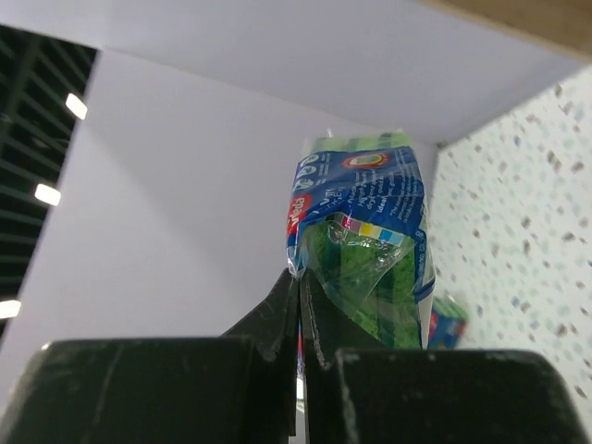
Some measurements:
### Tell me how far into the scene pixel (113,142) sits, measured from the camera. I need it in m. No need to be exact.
0.88 m

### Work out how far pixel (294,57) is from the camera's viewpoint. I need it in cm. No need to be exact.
77 cm

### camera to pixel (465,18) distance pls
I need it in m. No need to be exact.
0.25 m

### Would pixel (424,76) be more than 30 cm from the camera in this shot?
yep

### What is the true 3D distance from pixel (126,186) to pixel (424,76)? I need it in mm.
717 mm

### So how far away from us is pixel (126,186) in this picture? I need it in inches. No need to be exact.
34 in

